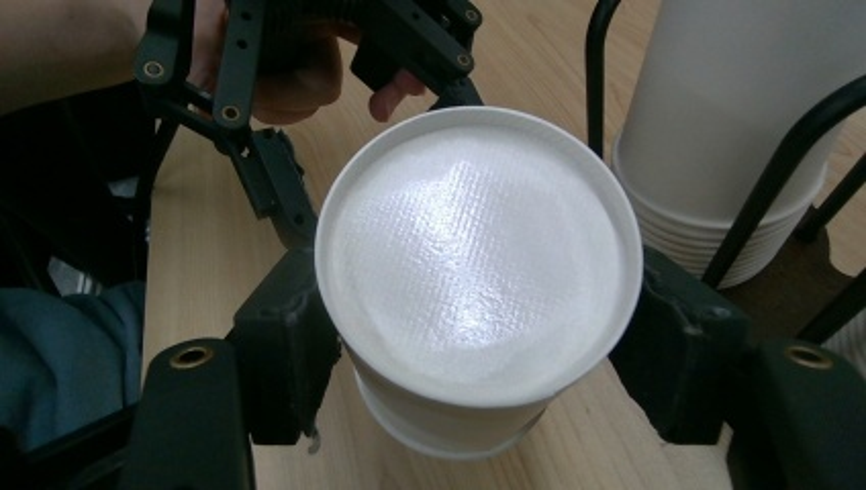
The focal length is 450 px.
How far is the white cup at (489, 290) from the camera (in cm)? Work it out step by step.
Physical size ~ 5.5 cm
Edge pixels: (358, 153), (575, 381)
Apparent size = sqrt((575 - 358)**2 + (381 - 153)**2) = 315 px
Distance = focal length * physical size / apparent size = 450 * 5.5 / 315 = 7.9 cm
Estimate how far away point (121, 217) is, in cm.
43.2
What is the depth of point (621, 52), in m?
0.323
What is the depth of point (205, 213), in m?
0.332
